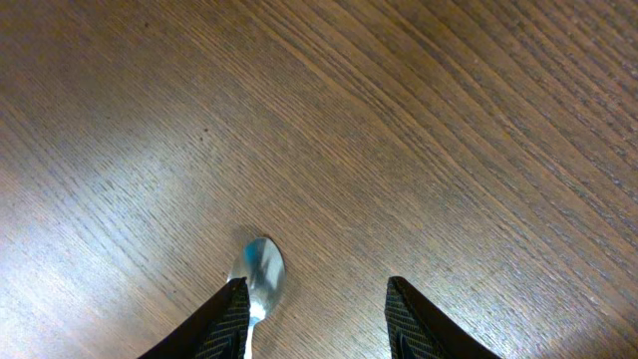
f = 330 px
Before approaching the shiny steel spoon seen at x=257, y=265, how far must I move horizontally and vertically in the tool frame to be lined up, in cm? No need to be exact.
left 3 cm / down 4 cm

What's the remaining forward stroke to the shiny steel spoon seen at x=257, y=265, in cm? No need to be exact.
5 cm

